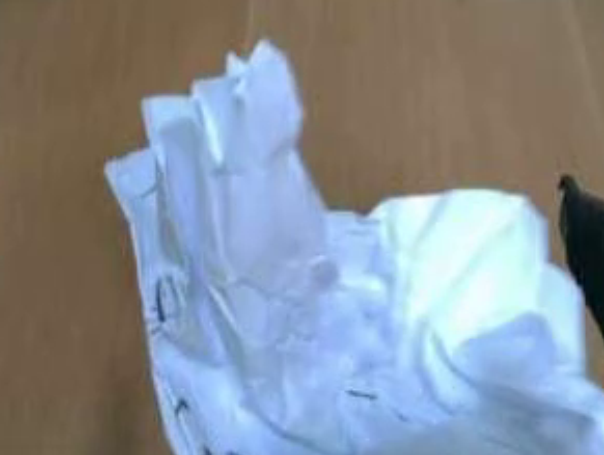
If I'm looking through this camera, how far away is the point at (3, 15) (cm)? approx. 32.9 cm
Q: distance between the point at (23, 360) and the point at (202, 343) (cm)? approx. 8.4 cm
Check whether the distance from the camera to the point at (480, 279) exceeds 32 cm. no
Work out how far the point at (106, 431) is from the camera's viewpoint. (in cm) approx. 21.7 cm
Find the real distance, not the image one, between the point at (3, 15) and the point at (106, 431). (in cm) approx. 19.6 cm
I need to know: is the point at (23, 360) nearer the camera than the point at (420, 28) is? yes
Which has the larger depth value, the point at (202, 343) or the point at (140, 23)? the point at (140, 23)
